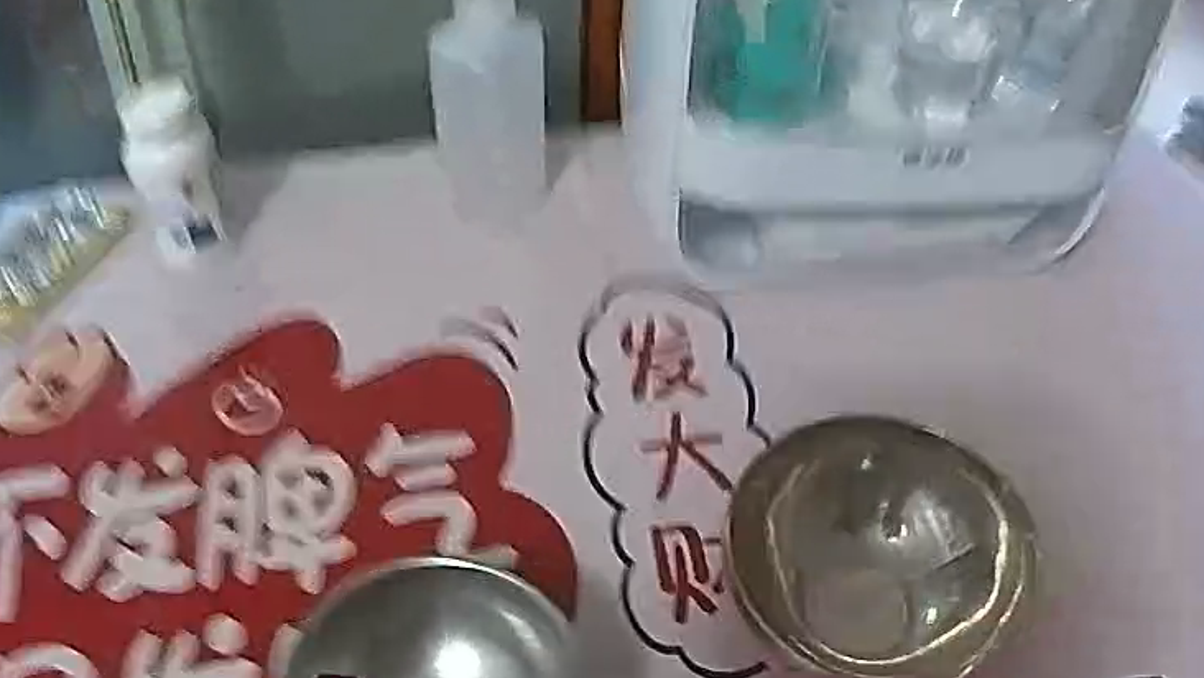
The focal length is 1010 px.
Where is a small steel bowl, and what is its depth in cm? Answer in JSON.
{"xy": [877, 550], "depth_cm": 39.9}
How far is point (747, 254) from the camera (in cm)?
51.1
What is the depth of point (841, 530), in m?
0.397
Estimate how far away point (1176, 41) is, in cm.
235.9
